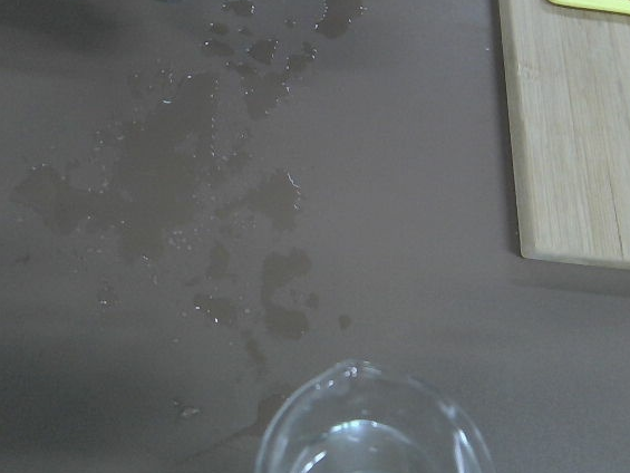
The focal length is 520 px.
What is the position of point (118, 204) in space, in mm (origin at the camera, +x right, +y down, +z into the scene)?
(-123, -20, 325)

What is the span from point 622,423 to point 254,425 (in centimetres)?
22.8

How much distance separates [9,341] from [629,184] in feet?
1.350

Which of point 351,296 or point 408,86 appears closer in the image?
point 351,296

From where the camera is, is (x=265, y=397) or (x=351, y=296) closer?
(x=265, y=397)

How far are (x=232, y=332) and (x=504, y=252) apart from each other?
0.189 metres

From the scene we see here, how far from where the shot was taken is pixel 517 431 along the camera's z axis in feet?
1.020

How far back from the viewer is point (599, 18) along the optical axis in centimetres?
41.5

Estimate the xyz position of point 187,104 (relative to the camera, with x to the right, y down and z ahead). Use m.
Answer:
(-0.088, -0.092, 0.357)

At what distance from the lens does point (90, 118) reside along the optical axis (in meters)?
0.343

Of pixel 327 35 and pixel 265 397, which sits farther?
pixel 327 35

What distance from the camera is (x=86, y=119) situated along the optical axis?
0.342 metres

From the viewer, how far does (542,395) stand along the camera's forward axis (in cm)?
32.0

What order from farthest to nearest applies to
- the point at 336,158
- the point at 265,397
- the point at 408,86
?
the point at 408,86, the point at 336,158, the point at 265,397

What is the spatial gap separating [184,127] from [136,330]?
0.139 metres

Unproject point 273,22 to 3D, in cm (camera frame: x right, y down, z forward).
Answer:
(-3.2, -16.3, 39.1)

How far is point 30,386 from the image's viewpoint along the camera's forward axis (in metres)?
0.283

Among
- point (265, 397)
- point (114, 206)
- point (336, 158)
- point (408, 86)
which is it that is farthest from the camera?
point (408, 86)

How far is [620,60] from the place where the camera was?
0.402 metres

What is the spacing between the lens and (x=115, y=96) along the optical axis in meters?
0.351

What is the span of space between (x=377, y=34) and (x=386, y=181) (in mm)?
128

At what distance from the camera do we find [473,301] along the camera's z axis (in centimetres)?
33.5

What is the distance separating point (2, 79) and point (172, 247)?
166 millimetres
